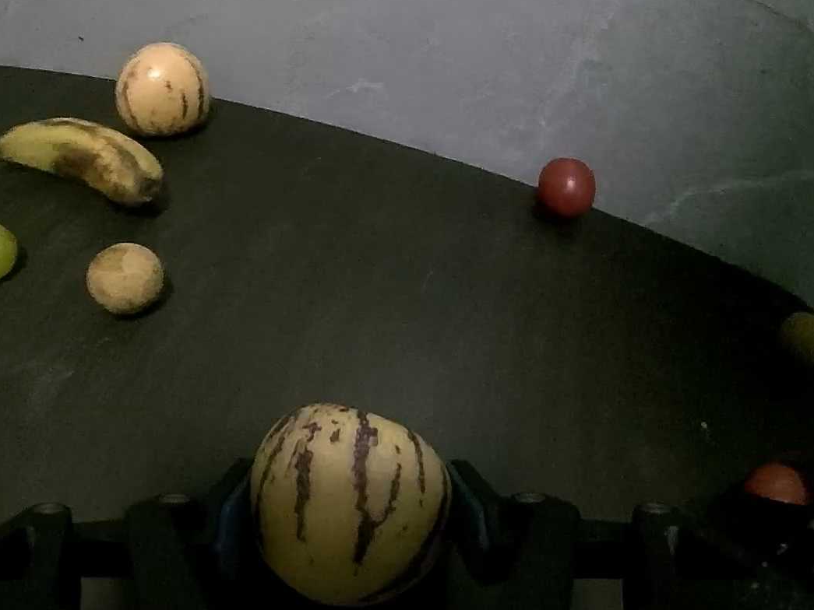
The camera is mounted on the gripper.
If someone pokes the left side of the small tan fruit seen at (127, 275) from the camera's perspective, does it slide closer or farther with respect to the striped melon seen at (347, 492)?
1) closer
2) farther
1) closer
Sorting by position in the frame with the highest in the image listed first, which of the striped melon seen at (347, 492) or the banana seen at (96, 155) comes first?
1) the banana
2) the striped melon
1) the banana
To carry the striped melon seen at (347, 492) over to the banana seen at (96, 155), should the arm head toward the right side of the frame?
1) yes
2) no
2) no
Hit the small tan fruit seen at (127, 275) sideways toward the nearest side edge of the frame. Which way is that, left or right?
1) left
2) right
1) left
